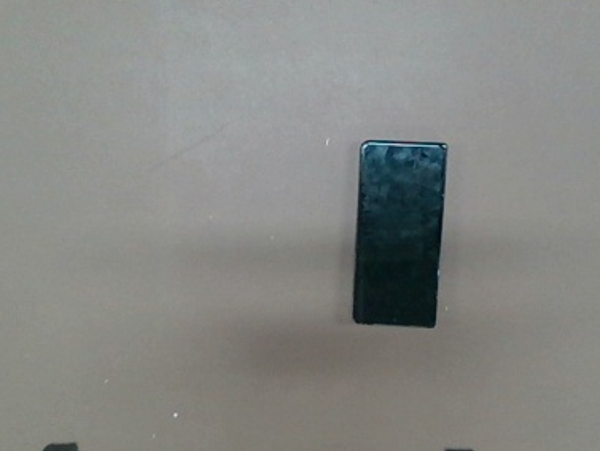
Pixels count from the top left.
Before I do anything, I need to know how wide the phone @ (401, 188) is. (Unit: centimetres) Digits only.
7.2

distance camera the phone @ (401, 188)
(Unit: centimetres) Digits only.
51.9

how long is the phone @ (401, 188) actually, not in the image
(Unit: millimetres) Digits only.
155

